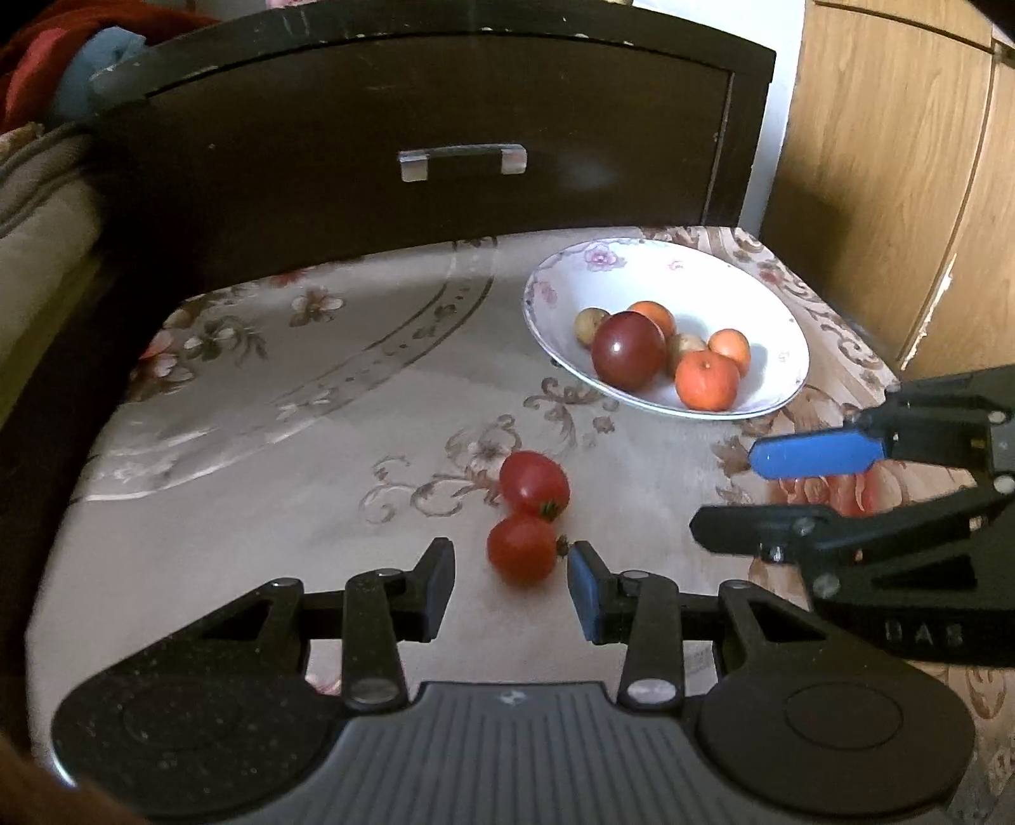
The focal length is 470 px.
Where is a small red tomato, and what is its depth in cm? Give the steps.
Position in the image: (533, 482)
Edges: (499, 473), (570, 494)
Span in the image = sqrt((570 - 499)^2 + (494 - 473)^2) = 74 px
Physical span ≈ 3.0 cm
Distance from the camera = focal length * physical span / span in the image = 470 * 3.0 / 74 = 19.1 cm
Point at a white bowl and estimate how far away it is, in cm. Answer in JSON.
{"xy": [710, 296], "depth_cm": 29.3}
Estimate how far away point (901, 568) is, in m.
0.069
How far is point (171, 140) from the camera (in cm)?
20.3
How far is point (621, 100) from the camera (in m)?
0.271
